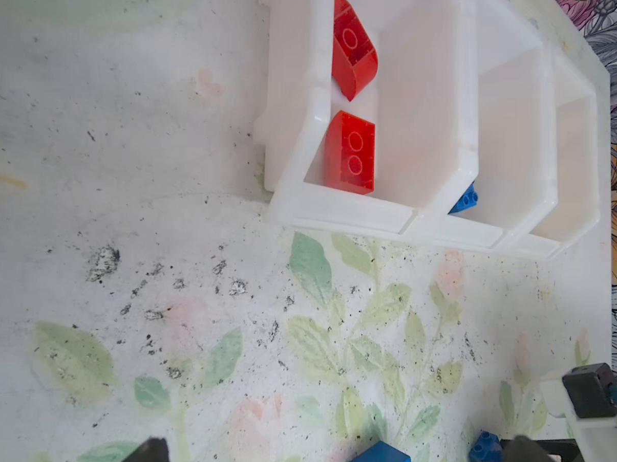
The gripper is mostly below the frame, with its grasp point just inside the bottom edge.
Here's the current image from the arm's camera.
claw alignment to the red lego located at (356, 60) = Right 12 millimetres, up 99 millimetres
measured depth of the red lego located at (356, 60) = 249 millimetres
